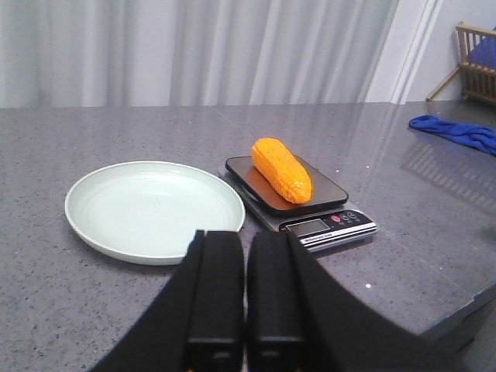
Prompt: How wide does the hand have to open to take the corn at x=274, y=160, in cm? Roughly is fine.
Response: Approximately 5 centimeters.

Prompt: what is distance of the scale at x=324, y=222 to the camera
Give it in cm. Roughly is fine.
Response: Approximately 47 centimeters.

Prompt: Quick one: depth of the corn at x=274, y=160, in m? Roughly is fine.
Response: Approximately 0.50 meters.

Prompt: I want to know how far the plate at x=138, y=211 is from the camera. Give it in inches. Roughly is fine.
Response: Approximately 18 inches.

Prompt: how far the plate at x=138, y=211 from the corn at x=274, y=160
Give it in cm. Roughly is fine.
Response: Approximately 18 centimeters.

